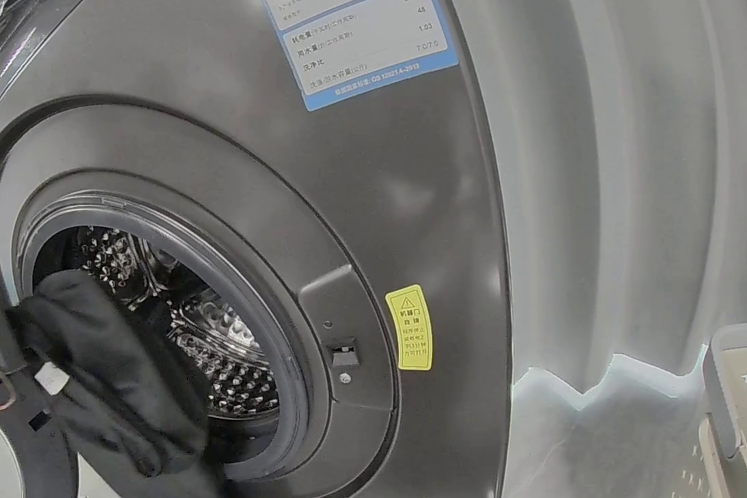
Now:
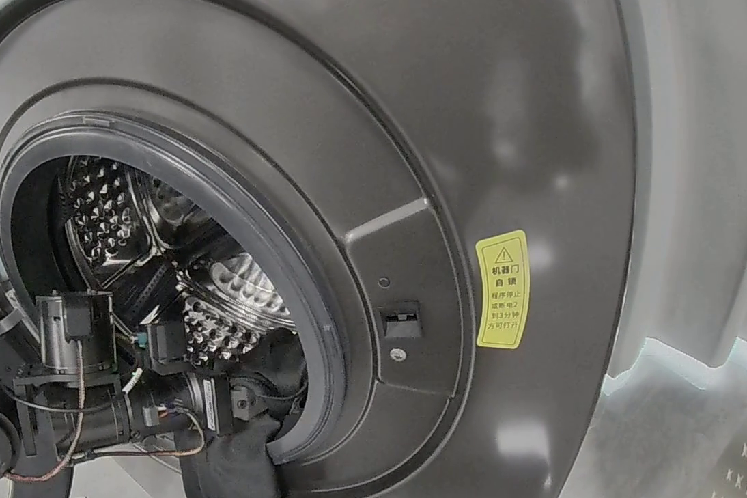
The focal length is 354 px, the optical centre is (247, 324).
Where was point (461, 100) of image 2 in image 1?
[366, 196]
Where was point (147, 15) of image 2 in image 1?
[145, 126]
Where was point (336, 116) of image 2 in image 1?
[282, 207]
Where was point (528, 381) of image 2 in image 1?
[446, 396]
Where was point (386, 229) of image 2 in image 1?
[324, 286]
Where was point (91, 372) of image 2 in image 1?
moved
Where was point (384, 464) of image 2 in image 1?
[348, 472]
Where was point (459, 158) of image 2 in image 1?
[368, 236]
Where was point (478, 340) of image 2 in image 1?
[399, 365]
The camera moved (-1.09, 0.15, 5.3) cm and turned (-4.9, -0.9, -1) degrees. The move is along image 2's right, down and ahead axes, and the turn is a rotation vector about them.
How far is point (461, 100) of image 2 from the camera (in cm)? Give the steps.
Same point in image 1: (366, 196)
Lens distortion: too large to triangulate
Estimated depth ≈ 9.0 cm
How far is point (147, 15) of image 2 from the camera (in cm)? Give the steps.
Same point in image 1: (145, 126)
Lens distortion: too large to triangulate
Estimated depth ≈ 11.3 cm
